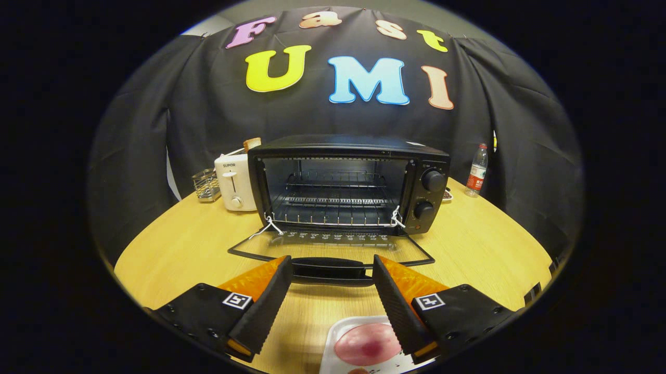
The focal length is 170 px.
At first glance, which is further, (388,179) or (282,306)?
(388,179)

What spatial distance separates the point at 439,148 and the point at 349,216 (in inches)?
28.27

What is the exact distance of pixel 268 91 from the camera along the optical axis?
1.946 feet

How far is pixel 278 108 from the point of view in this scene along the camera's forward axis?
2.082 feet

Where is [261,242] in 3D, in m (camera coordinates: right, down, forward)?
(-0.145, 0.108, 0.292)

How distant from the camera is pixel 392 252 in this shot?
266 mm

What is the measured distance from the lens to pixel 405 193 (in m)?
0.270

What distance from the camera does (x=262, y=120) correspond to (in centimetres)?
64.9

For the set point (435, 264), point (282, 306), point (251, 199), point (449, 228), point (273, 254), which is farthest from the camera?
point (251, 199)

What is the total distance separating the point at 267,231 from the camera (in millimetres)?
322

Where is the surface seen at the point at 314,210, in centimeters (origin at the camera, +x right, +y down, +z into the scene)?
(-4.6, 3.9, 34.0)

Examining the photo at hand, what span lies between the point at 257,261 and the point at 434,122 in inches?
36.16

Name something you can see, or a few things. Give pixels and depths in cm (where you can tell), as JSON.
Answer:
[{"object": "white toaster", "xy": [235, 183], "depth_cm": 35.2}, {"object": "wire rack", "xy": [335, 202]}, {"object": "black toaster oven", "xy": [349, 183]}, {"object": "wooden table", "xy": [181, 250]}, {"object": "small wire basket", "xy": [207, 186]}, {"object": "plastic bottle", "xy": [477, 171], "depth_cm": 44.5}]

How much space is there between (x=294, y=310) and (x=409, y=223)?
250mm

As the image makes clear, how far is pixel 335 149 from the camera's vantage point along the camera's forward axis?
24.1 centimetres

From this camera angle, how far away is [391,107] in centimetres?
65.1

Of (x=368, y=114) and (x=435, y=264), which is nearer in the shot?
(x=435, y=264)

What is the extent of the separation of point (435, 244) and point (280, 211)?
313 millimetres
